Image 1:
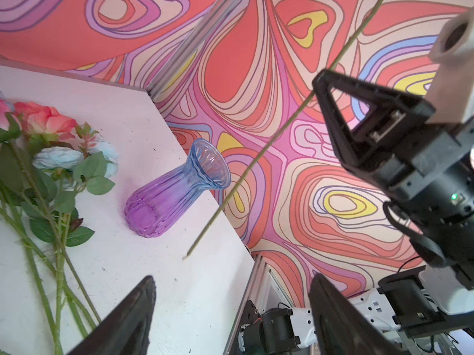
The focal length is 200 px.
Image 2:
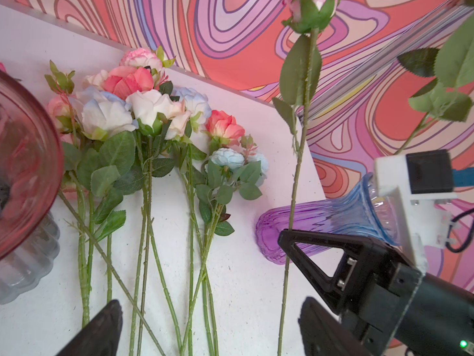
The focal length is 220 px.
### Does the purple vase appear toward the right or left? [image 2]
Right.

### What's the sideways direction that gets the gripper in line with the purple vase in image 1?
Left.

